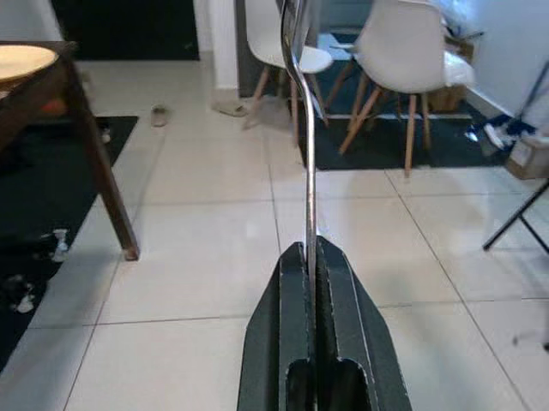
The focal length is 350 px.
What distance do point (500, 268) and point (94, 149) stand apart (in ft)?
4.156

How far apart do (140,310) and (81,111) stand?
0.559 metres

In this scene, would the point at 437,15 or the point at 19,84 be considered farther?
the point at 437,15

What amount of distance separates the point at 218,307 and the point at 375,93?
1102 mm

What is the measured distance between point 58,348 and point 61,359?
33 millimetres

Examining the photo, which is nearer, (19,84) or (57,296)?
(19,84)

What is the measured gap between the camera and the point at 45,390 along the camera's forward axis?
843mm

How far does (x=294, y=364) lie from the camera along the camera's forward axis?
0.214 ft

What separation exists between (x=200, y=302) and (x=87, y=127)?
55.8 cm

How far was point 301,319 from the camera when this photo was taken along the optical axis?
0.072 m

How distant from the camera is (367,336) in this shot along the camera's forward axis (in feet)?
0.236

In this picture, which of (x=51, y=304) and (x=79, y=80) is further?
(x=51, y=304)

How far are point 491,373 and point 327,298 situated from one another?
3.426 ft

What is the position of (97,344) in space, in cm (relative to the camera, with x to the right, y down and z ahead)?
(-47.8, 37.8, 92.9)

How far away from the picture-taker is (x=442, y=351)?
0.918m

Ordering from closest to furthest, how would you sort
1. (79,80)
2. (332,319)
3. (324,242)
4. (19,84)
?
(332,319), (324,242), (19,84), (79,80)

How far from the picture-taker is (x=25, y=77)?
2.043 ft

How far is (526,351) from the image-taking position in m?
0.926

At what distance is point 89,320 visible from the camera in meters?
0.984

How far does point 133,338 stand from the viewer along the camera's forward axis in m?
0.941

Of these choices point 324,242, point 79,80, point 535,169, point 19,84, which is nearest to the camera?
point 324,242

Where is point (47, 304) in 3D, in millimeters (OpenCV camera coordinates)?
(-671, 299, 1024)

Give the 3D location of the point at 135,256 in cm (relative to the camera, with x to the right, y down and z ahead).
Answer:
(-46.2, 17.6, 114.7)
